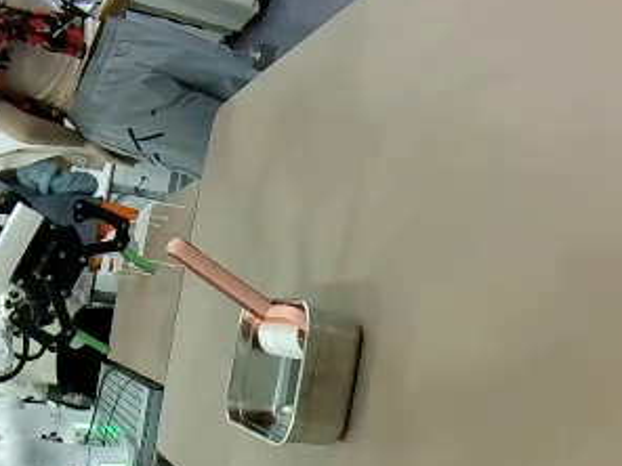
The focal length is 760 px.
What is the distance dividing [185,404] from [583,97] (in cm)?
79.6

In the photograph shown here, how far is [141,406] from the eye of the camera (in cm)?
221.5

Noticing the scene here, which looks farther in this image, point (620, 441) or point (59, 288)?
point (59, 288)

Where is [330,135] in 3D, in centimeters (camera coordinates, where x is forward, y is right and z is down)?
(81.0, 2.1, -10.5)

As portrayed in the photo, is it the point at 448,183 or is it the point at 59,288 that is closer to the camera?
the point at 448,183

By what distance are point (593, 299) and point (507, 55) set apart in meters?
0.215

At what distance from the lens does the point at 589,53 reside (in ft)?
1.493

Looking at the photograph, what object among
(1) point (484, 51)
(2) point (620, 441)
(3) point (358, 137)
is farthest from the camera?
(3) point (358, 137)

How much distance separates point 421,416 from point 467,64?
10.90 inches

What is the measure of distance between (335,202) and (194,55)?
108.9 centimetres

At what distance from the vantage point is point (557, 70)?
1.583 ft

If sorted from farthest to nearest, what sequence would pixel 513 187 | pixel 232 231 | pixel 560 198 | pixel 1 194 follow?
pixel 232 231 → pixel 1 194 → pixel 513 187 → pixel 560 198

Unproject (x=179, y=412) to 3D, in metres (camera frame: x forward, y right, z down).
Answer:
(1.107, -0.197, 0.267)

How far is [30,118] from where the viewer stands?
1556mm

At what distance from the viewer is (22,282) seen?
68.5cm

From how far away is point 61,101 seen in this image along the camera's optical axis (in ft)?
5.243

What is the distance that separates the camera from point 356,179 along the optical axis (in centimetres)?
72.7

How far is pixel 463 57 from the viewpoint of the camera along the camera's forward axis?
1.958 ft

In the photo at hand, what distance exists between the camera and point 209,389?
100.0cm

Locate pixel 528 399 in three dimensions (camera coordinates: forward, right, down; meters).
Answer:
(0.435, 0.131, 0.097)

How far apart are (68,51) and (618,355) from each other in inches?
56.22

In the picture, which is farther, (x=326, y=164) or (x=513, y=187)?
(x=326, y=164)

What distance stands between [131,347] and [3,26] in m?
1.305
